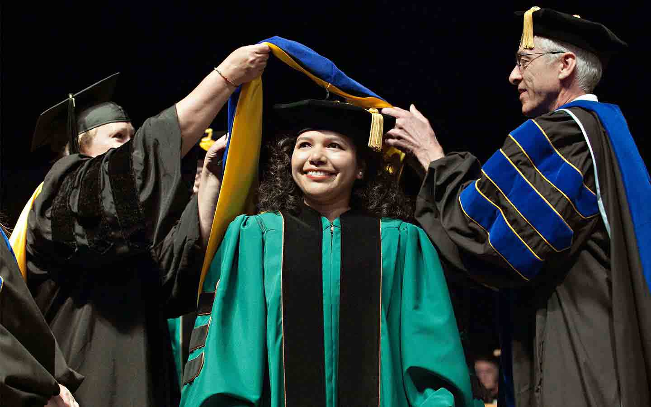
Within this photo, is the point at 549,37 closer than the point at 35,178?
Yes

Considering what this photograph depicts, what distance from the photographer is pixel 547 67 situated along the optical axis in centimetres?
759

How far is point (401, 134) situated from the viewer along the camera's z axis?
25.2ft

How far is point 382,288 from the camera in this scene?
705 centimetres

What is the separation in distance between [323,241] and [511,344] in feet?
2.81

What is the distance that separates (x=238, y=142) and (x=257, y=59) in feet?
1.13

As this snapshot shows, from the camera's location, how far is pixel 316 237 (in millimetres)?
7195

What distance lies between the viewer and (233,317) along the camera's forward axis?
6.99 metres

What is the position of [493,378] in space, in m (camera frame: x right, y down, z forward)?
(1.11, 1.16, 12.44)

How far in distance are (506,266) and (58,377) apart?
5.96 ft

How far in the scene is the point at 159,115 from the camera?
289 inches

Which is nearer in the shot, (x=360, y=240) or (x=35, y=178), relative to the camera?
(x=360, y=240)

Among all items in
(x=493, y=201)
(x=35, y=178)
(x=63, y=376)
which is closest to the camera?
(x=63, y=376)

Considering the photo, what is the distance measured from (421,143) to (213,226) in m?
0.93

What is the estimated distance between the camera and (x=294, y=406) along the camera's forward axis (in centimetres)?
675

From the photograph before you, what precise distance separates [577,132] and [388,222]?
0.84 metres

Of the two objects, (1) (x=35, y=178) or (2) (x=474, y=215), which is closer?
(2) (x=474, y=215)

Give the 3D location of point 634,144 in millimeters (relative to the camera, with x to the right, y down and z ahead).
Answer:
(1167, -223, 7129)

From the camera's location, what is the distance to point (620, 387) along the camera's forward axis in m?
6.54

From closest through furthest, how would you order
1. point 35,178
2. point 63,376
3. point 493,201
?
point 63,376, point 493,201, point 35,178

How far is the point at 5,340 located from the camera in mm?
5219

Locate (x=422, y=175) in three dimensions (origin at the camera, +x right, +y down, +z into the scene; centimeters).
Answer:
(40, -11, 774)

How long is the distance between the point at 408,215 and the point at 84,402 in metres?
1.50
